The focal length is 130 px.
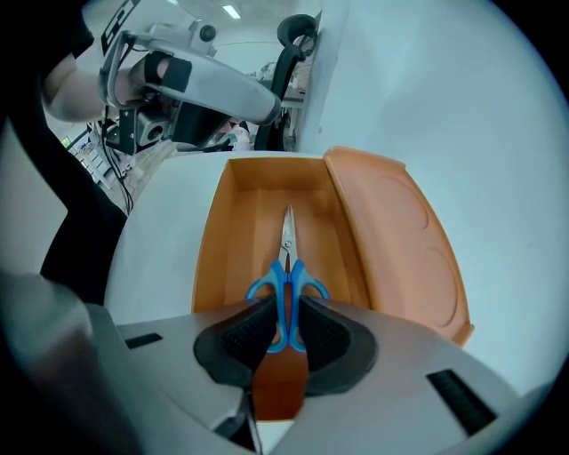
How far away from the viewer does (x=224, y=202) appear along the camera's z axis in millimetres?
150

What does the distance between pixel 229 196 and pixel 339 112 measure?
0.480 meters

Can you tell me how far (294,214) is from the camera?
187 millimetres

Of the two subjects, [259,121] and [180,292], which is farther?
[180,292]

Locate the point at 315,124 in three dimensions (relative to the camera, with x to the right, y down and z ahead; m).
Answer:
(0.124, -0.415, 0.449)

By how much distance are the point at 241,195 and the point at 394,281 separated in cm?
21.1

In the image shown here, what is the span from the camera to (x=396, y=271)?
0.095 metres

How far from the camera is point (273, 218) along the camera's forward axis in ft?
0.594

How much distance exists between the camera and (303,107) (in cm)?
60.8

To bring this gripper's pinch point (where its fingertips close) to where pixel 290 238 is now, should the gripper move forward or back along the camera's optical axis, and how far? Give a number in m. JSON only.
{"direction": "forward", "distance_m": 0.044}

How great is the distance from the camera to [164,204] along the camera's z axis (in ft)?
0.631

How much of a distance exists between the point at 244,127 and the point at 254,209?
2.515 feet

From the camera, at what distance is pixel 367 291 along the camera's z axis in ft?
0.323

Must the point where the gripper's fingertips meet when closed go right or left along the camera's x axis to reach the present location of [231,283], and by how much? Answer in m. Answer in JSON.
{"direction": "left", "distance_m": 0.052}

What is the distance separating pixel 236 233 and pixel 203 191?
0.117m

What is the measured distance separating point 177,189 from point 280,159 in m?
0.205

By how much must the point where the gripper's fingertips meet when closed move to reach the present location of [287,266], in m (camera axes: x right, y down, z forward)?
(0.011, -0.015, 0.028)

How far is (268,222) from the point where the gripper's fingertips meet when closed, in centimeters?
9.5

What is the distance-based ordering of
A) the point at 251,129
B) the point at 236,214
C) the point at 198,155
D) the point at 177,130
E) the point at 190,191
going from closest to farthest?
the point at 177,130 < the point at 236,214 < the point at 190,191 < the point at 198,155 < the point at 251,129

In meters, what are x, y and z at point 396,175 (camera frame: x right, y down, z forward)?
(0.173, -0.083, 0.164)

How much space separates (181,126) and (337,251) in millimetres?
223

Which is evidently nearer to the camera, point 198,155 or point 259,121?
point 259,121

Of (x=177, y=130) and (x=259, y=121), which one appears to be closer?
(x=259, y=121)

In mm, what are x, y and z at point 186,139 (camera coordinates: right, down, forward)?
(-98, -90, 102)

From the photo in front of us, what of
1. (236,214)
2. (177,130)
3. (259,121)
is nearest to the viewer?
(259,121)

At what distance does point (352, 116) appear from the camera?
350mm

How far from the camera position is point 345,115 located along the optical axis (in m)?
0.360
